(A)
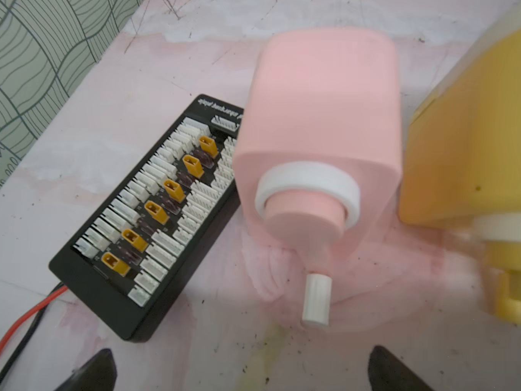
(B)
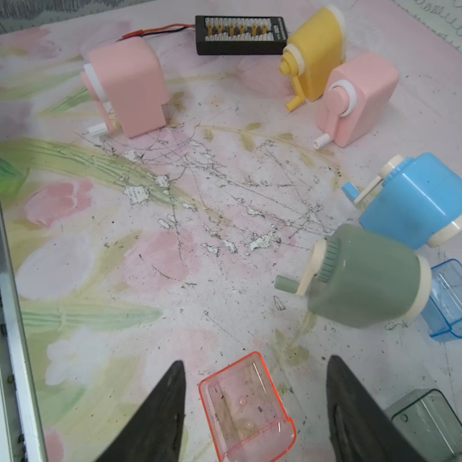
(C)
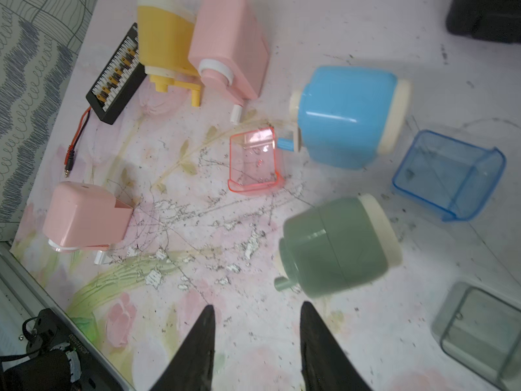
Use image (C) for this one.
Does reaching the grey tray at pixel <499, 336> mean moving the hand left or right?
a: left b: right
b
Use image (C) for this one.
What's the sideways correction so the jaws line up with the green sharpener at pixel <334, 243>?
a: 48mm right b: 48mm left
a
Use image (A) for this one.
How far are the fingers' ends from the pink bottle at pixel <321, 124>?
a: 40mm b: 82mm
b
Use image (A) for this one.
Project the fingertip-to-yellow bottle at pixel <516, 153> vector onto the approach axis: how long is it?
9mm
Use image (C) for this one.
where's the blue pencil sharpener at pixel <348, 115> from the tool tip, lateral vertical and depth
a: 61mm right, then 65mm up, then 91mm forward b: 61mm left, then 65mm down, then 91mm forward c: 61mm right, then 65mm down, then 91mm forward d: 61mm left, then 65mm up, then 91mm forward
a
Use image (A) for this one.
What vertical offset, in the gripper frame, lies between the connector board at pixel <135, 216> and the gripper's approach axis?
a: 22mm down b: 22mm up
b
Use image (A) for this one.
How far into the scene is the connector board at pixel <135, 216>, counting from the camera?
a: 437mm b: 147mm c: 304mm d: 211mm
b
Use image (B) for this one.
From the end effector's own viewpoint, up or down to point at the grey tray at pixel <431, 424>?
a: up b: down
b
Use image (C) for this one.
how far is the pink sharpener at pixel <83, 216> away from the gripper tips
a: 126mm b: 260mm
b
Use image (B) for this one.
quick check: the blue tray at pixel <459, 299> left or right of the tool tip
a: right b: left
a
